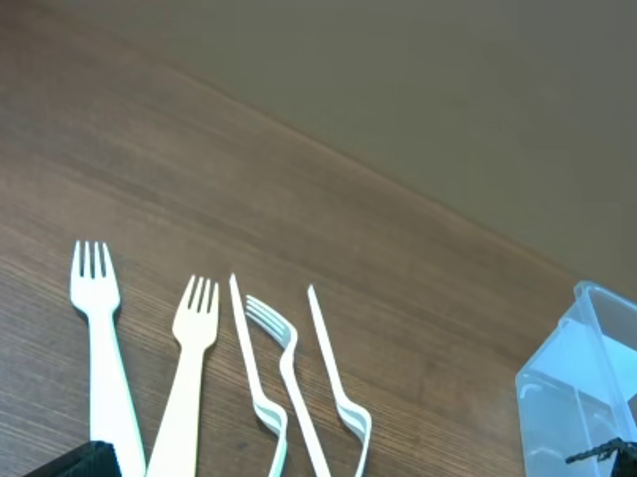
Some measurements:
> How far must the end effector move forward until its tips are level with the white plastic fork located at <269, 411> in centimeters? Format: JSON
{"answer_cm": 16}
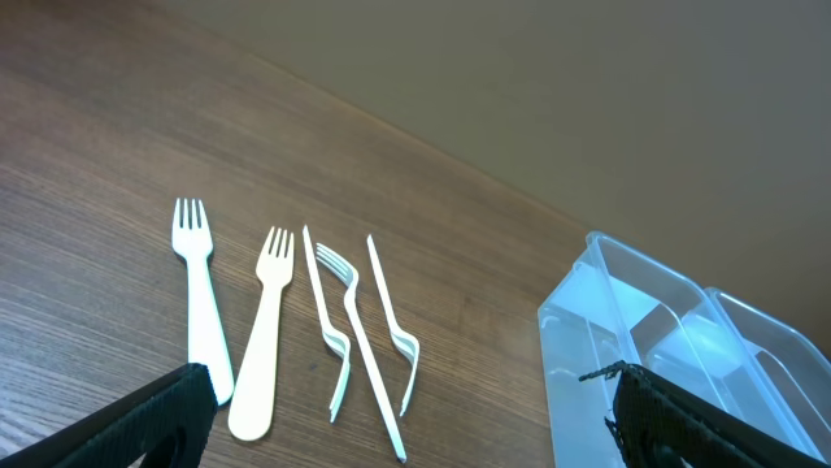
> How far must the end effector move forward until its tips are level with the utensil located at <252, 404> in centimeters? Format: JSON
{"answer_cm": 10}
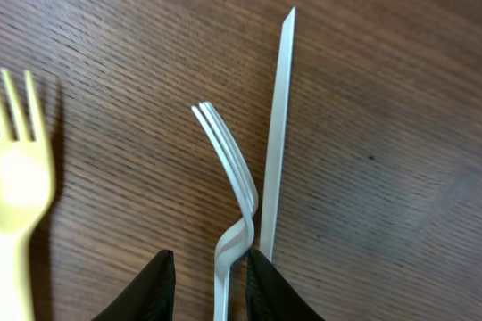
> How far must the end effector move forward until its tips are level with the utensil located at <277, 133> in centimeters? Format: JSON
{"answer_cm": 3}
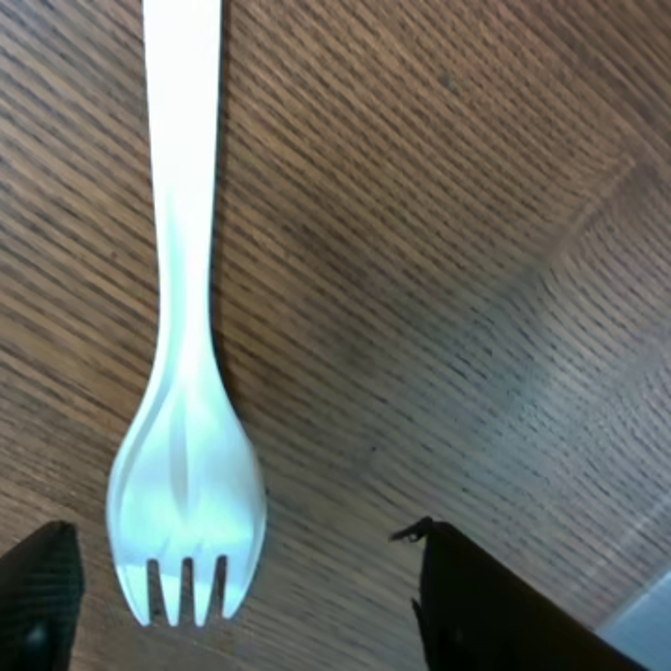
> How far must the end effector move forward until its tips are level with the white plastic fork in centimeters? Format: JSON
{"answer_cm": 2}
